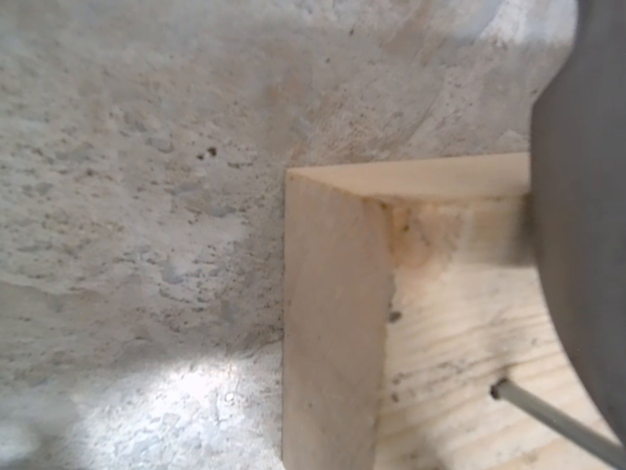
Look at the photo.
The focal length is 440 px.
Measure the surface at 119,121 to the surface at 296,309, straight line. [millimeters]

The distance is about 50 millimeters.

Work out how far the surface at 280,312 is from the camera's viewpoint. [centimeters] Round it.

The surface at 280,312 sits about 10 centimeters away.

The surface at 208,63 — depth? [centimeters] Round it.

Close to 8 centimeters.

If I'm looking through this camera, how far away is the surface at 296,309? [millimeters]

It's 95 millimeters away.

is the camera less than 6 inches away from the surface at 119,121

yep

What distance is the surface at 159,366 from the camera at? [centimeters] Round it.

Maybe 9 centimeters.

